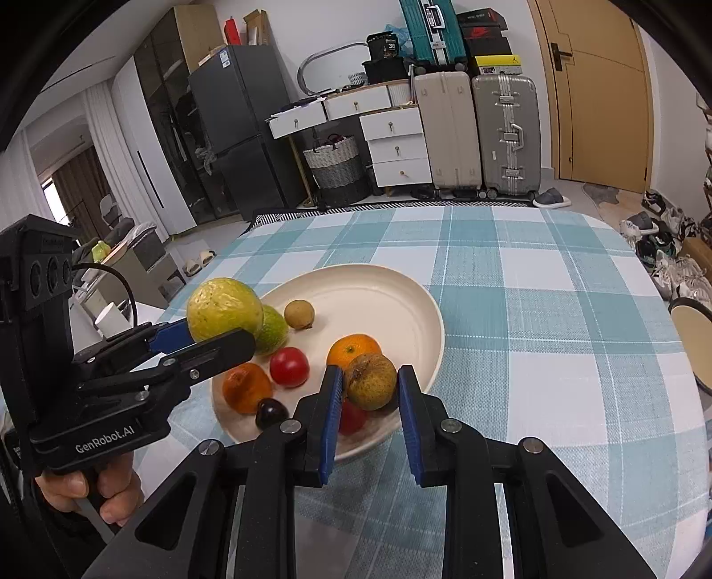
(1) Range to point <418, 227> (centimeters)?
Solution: 36.9 cm
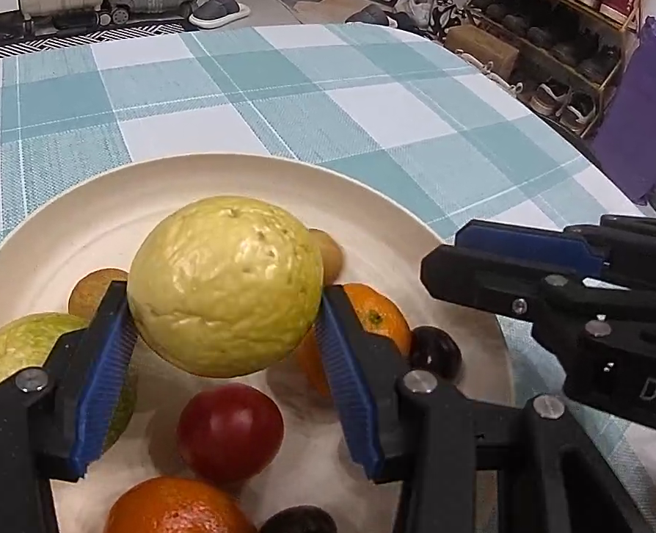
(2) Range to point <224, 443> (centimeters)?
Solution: 13.7 cm
